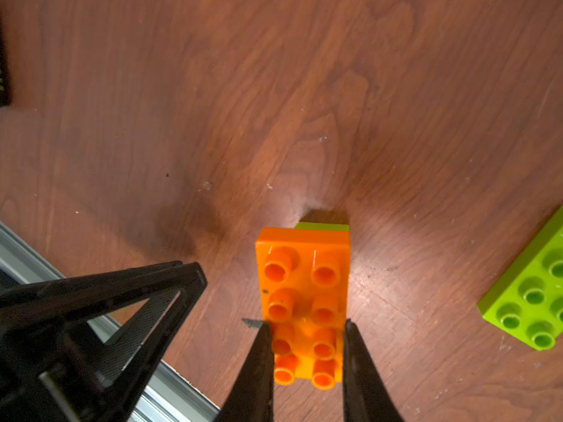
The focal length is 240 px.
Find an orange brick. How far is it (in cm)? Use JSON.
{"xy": [304, 258], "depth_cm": 8.5}
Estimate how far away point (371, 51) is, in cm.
11.9
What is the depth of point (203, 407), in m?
0.227
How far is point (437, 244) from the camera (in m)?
0.133
